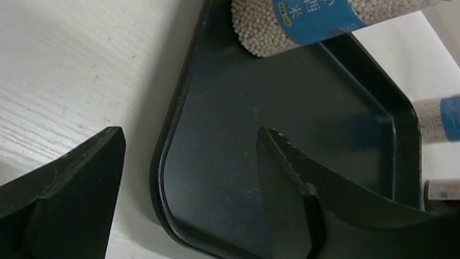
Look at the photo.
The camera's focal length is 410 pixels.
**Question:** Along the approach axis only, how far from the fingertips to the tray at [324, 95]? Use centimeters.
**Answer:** Close to 15.8cm.

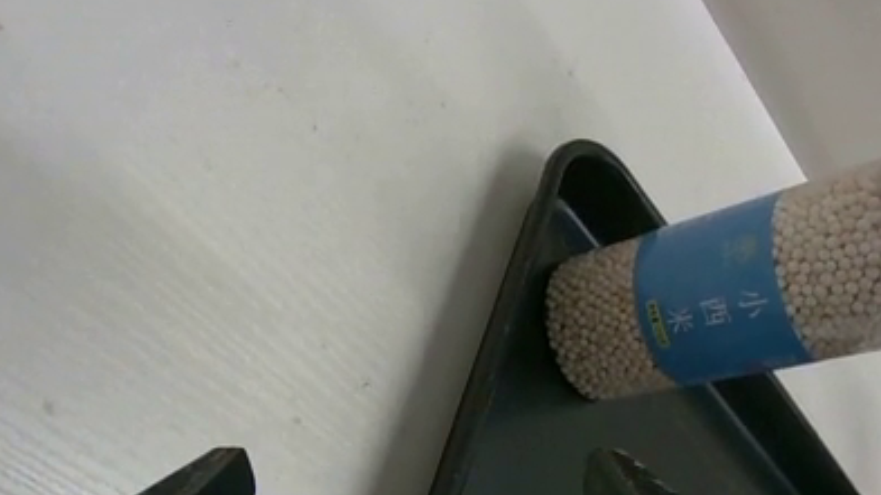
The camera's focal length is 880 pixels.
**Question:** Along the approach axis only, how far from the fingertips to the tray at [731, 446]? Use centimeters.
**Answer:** Close to 16.6cm.

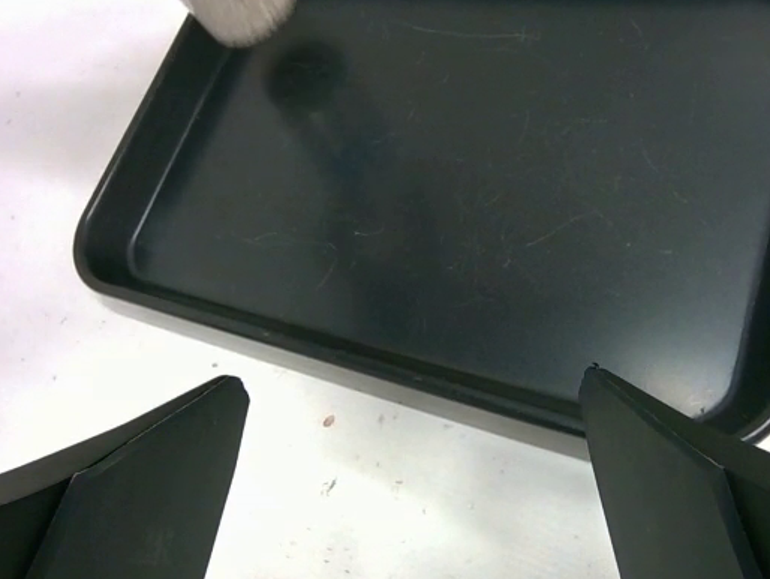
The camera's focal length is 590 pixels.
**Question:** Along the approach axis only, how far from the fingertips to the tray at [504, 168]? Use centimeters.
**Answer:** Close to 14.4cm.

